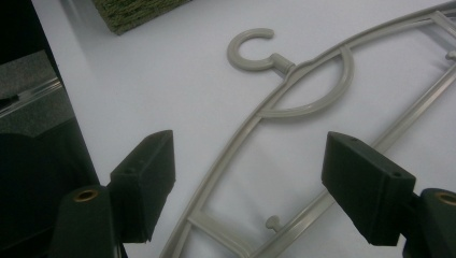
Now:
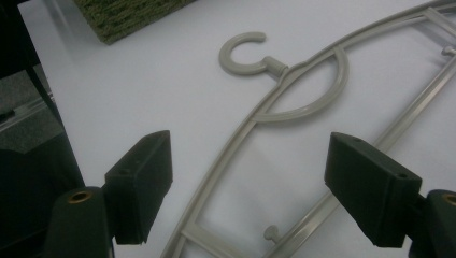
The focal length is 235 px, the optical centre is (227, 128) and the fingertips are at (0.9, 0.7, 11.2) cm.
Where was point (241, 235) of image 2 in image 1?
[244, 224]
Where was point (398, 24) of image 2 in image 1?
[405, 26]
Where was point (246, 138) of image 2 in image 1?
[251, 133]
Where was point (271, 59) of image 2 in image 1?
[278, 56]
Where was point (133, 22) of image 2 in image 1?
[144, 13]
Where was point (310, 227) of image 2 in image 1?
[307, 220]
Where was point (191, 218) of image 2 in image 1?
[197, 206]
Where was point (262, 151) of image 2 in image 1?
[266, 146]
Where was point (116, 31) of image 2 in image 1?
[126, 22]
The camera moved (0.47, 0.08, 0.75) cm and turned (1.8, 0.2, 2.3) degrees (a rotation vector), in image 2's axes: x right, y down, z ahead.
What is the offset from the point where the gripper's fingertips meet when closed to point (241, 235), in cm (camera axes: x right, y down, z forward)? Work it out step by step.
In image 1: (244, 224)
Lens distortion: small
With the camera's turn undone = (244, 224) rotated by (-1.8, -0.2, -2.3) degrees = (247, 232)
Disparity in x = 247 − 241 = 6 px, too small to triangulate
Estimated depth ≈ 16.3 cm
Right of the camera = (x − centre x) × depth / focal length = (241 − 227) × 16.3 / 235 = 1.0 cm
Down from the camera = (y − centre y) × depth / focal length = (235 − 128) × 16.3 / 235 = 7.4 cm
From the fingertips = (right, down, depth) − fingertips = (1.0, 7.4, 16.3) − (0.9, 0.7, 11.2) = (0.1, 6.7, 5.1) cm
Between the fingers? no
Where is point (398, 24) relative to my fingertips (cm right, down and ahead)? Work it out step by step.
In image 1: (405, 26)
Lens distortion: small
With the camera's turn undone = (405, 26) rotated by (-1.8, -0.2, -2.3) degrees = (397, 28)
Disparity in y = 28 − 24 = 4 px, too small to triangulate
Estimated depth ≈ 24.2 cm
Right of the camera ≈ 17.8 cm
Down from the camera ≈ -10.9 cm
From the fingertips = (right, down, depth) − fingertips = (17.8, -10.9, 24.2) − (0.9, 0.7, 11.2) = (16.9, -11.6, 13.0) cm
Between the fingers? no
